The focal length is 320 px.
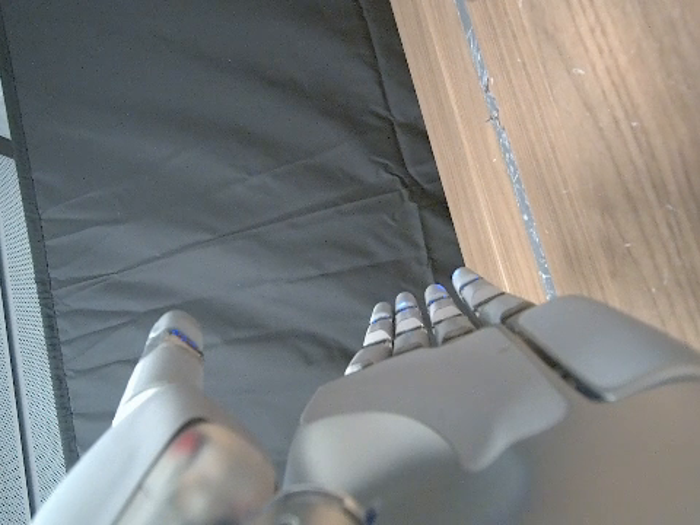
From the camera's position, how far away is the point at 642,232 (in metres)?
0.14

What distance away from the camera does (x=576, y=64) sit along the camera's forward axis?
6.22 inches

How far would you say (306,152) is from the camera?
1.973 feet

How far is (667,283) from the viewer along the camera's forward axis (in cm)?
13.4

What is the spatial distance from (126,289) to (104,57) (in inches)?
17.45

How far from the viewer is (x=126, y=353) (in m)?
0.65

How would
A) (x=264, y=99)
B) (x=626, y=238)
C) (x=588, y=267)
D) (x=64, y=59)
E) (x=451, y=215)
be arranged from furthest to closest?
(x=64, y=59) → (x=264, y=99) → (x=451, y=215) → (x=588, y=267) → (x=626, y=238)

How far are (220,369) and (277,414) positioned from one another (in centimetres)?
13.2

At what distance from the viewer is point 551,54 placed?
17.5cm

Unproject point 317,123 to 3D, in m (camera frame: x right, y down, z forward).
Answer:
(-0.060, -0.234, 0.602)

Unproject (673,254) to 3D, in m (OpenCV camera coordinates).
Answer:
(0.131, -0.003, 0.128)

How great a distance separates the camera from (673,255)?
0.420 ft

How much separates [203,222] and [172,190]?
0.295 ft

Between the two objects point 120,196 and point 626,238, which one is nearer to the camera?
point 626,238

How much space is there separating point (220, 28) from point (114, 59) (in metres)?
0.24

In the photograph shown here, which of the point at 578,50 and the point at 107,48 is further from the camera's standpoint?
the point at 107,48

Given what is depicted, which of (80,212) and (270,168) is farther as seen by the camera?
(80,212)

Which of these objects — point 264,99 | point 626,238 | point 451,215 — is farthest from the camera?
point 264,99

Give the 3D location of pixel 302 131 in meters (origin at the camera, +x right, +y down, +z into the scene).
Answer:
(-0.087, -0.220, 0.606)

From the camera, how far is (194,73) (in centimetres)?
65.5

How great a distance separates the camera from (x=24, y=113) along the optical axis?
0.72m

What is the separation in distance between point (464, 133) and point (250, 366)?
1.623 ft

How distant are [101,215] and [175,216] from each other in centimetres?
16.9
